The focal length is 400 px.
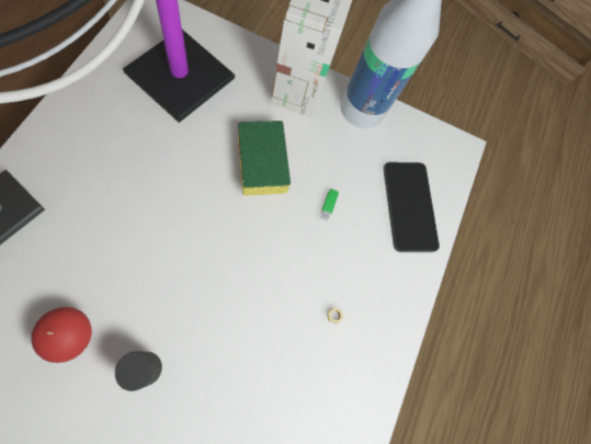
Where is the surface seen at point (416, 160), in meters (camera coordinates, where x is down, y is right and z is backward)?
(-0.099, 0.193, -0.655)

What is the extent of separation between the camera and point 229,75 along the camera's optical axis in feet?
2.08

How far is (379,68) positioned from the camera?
20.80 inches

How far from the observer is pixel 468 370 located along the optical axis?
147.4cm

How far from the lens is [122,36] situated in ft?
1.55

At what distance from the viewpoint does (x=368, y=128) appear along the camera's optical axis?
66.0 cm

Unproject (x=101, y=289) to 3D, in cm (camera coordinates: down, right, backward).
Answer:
(8.9, -25.5, -52.3)

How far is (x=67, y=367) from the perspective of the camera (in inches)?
19.30

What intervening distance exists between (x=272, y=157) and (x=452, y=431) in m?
1.27

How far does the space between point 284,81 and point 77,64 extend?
13.12 inches

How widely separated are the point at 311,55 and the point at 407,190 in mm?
249

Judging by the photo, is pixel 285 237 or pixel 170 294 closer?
pixel 170 294

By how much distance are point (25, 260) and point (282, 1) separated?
68.91 inches

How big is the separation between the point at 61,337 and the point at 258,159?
0.33 meters

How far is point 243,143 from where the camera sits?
57.7cm

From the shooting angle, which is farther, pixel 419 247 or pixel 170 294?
pixel 419 247

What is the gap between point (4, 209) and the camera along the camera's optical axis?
1.704 ft

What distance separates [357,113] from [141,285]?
1.326ft

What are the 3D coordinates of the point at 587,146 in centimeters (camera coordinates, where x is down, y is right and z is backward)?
(-34.1, 130.4, -186.0)

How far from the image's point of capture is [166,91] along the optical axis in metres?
0.61
